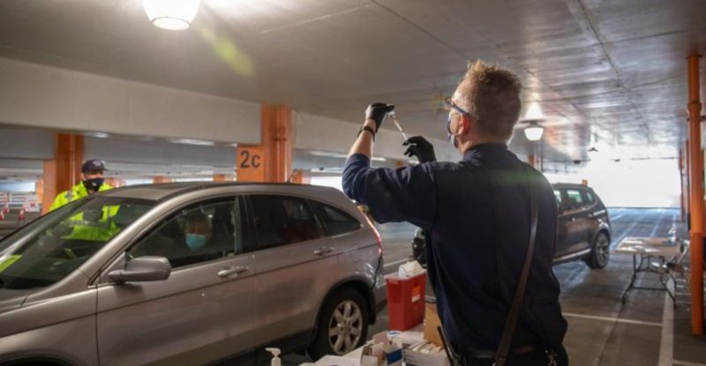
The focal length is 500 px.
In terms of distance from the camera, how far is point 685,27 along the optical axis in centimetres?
518

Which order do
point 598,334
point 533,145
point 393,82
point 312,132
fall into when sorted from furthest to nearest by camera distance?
point 533,145 → point 312,132 → point 393,82 → point 598,334

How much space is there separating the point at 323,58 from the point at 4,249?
4.01 m

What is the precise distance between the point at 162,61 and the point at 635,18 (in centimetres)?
536

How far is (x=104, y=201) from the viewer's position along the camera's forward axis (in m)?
3.89

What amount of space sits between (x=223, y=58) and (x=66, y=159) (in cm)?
772

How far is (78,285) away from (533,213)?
2625mm

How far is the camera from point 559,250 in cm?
891

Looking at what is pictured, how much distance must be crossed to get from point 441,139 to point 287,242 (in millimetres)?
12681

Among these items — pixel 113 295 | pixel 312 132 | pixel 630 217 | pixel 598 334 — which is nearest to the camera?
pixel 113 295

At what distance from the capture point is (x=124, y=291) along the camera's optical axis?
10.3 ft

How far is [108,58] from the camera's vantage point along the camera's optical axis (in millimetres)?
6219

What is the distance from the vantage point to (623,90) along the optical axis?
27.8ft

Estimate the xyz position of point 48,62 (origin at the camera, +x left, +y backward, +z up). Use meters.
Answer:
(3.86, -6.36, 1.53)

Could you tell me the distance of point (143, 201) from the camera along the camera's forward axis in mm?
3701

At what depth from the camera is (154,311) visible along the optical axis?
326cm

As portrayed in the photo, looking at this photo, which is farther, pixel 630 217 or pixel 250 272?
pixel 630 217

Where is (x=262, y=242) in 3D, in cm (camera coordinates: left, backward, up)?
(74, -409, -49)

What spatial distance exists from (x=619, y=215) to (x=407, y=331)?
90.9ft

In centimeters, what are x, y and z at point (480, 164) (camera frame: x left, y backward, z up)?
(-42, -166, 6)

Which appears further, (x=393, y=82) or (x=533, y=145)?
(x=533, y=145)

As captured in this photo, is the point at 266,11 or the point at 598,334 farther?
the point at 598,334

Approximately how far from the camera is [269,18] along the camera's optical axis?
4770 mm
